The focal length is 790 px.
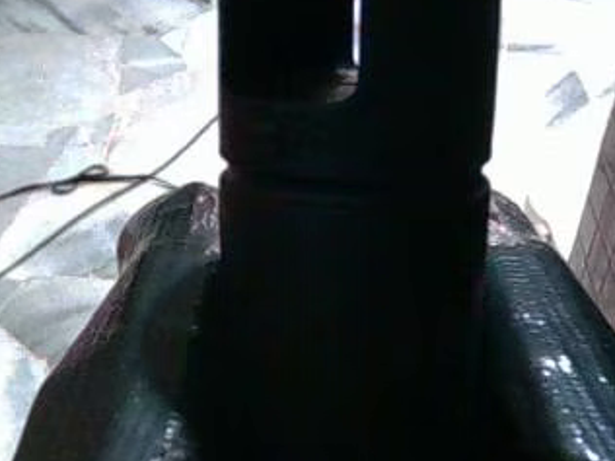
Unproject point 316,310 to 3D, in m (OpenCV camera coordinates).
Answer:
(0.001, 0.006, 0.061)

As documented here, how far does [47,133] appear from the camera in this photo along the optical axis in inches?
56.21

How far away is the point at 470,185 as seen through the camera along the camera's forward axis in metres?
0.061

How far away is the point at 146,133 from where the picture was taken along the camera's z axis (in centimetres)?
142.2

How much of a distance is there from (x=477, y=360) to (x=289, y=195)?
0.067ft

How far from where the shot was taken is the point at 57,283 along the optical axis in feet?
3.797

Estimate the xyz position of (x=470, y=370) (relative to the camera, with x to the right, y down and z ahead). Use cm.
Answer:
(1.3, 1.1, 6.4)

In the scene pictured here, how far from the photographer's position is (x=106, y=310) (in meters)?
0.075

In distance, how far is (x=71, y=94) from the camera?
5.003ft

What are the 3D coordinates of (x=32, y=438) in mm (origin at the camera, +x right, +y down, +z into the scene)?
(-23, 17, 66)

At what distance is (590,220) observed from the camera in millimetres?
808

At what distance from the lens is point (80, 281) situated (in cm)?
115.6

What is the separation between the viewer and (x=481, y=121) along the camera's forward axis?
0.066 metres
